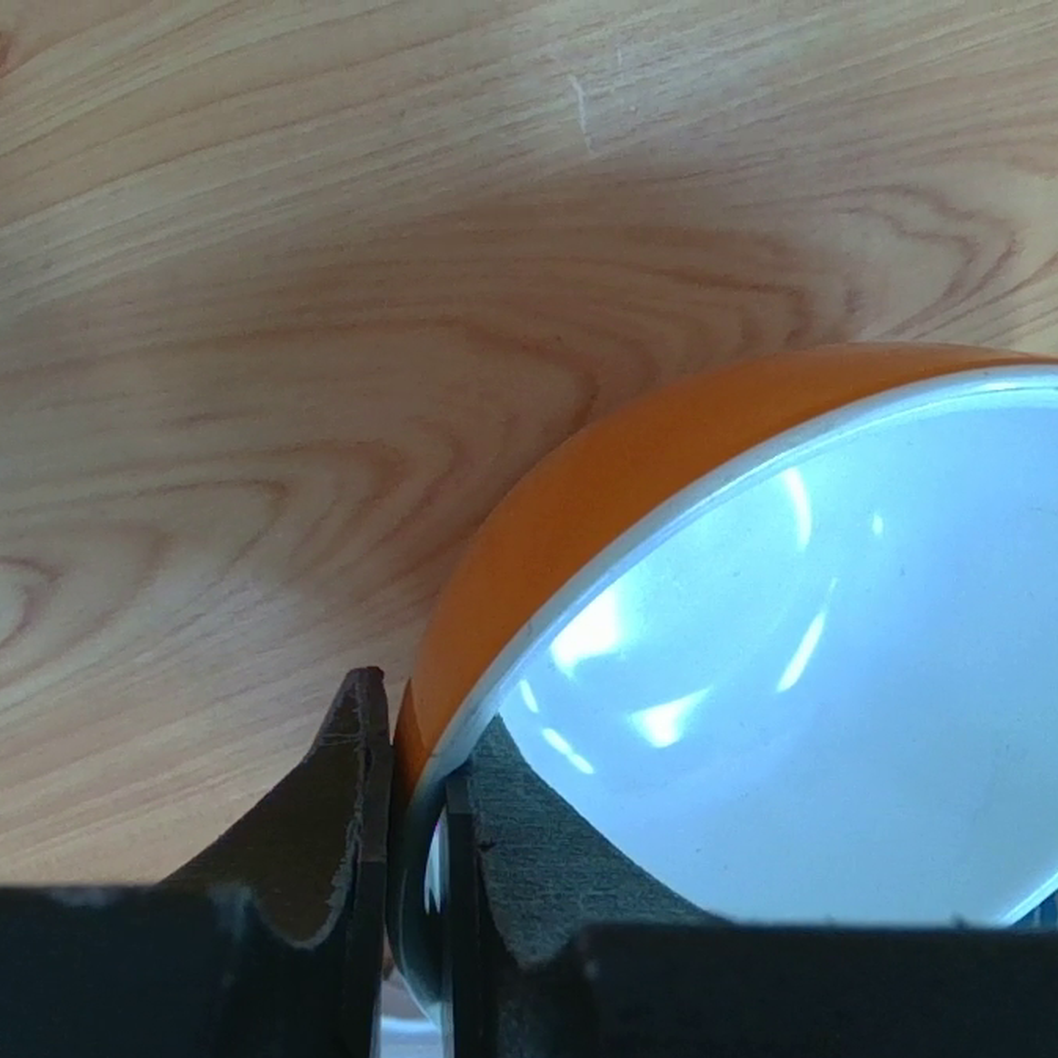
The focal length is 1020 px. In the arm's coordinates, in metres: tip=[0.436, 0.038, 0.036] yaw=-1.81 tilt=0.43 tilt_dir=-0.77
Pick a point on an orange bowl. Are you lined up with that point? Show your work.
Orange bowl: pixel (826, 661)
Going straight down, the gripper lands at: (392, 621)
Offset right in the picture ≈ 0.069 m
Offset up in the picture ≈ -0.006 m
Picture right, in the arm's axes = (cos(yaw), sin(yaw)) = (cos(-1.81), sin(-1.81)) = (-0.237, -0.972)
Picture up, in the arm's axes = (-sin(yaw), cos(yaw)) = (0.972, -0.237)
Move = offset right · picture right + offset up · picture up = 0.069 · (-0.237, -0.972) + (-0.006) · (0.972, -0.237) = (-0.022, -0.066) m
Target = tip + move = (0.436, 0.038) + (-0.022, -0.066) = (0.414, -0.028) m
Distance to move = √((-0.022)² + (-0.066)²) = 0.070 m
Lined up (within 0.02 m)? 0.070 ≥ 0.02, so no
